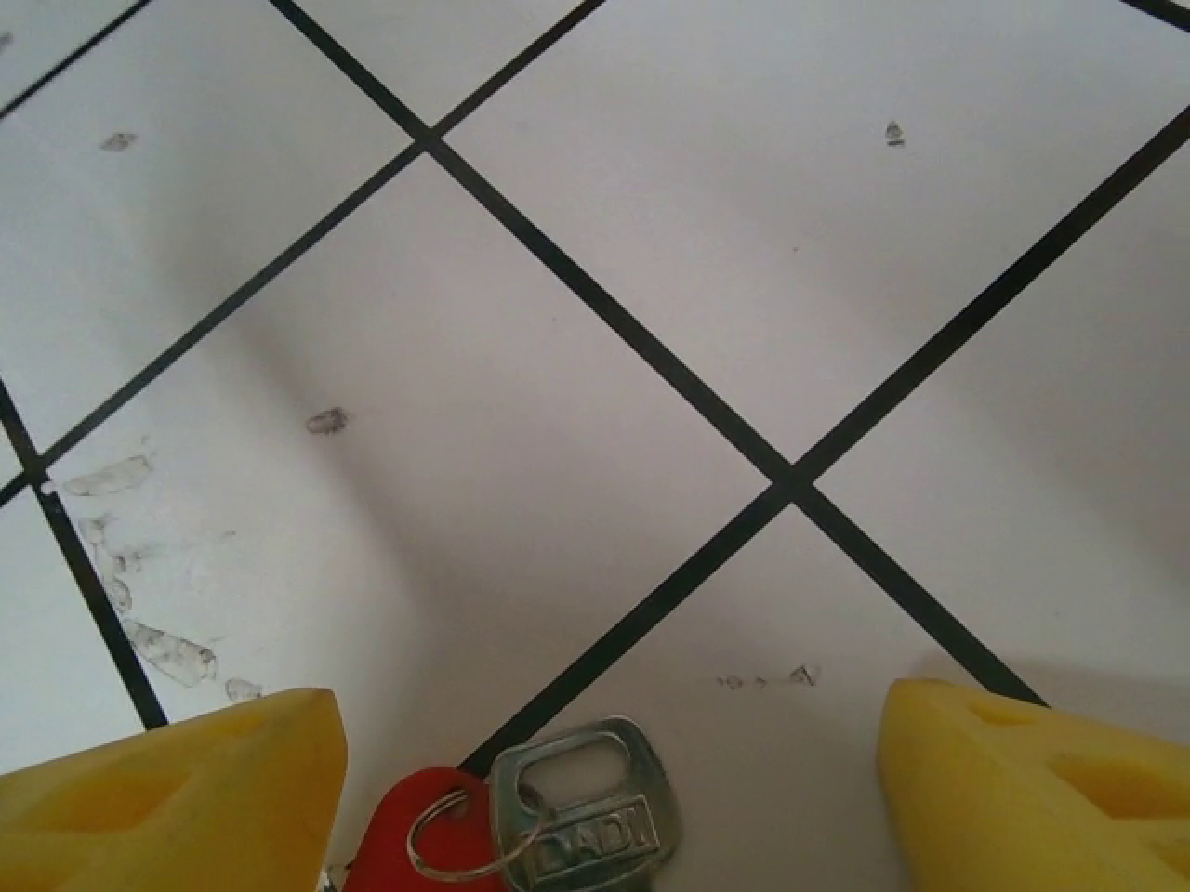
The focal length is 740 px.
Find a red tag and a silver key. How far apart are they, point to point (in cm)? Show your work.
Red tag: pixel (452, 844), depth ≈ 9.9 cm
Silver key: pixel (608, 840), depth ≈ 9.6 cm
Gap across the image ≈ 2.1 cm
Depth gap = 9.9 - 9.6 = 0.3 cm
Straight-line distance = √(gap across the image² + depth gap²) = √(2.1² + 0.3²) = 2.1 cm
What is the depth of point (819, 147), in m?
0.126
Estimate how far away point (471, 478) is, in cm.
12.0
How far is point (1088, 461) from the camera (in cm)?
10.0
